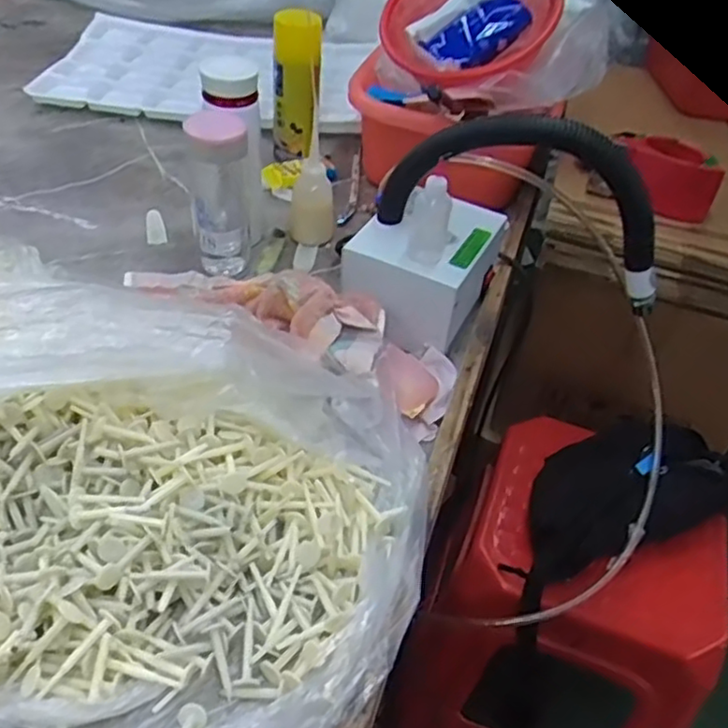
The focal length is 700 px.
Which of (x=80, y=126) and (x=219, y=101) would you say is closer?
(x=219, y=101)

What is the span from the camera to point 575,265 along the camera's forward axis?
0.837m

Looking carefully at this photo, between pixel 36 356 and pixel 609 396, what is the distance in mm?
700

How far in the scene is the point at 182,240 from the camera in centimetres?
87.3

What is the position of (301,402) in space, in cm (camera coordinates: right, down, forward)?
(-5.5, 3.4, 62.1)

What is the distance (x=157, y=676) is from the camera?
18.85 inches

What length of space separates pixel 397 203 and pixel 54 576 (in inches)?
18.86

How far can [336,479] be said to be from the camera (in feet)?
1.964

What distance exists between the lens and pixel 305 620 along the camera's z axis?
51.6cm

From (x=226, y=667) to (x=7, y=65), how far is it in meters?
1.180

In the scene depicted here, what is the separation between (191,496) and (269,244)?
42.1 centimetres

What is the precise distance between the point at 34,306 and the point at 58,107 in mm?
689

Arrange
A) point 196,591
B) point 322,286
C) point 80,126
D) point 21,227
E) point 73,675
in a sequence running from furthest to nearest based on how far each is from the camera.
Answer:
1. point 80,126
2. point 21,227
3. point 322,286
4. point 196,591
5. point 73,675

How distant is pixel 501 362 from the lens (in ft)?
3.456

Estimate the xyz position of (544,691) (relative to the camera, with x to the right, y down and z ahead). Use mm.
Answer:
(235, 429, 915)

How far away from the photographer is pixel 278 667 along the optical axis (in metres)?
0.492

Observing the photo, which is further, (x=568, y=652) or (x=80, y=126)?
(x=80, y=126)

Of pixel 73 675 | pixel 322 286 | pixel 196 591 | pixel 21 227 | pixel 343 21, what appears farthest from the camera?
pixel 343 21

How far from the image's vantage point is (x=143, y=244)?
0.874 meters

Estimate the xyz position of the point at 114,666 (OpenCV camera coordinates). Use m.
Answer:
(-0.172, 0.209, 0.483)

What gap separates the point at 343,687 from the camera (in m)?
0.471

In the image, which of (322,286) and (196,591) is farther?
(322,286)

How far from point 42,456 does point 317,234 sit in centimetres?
45.0
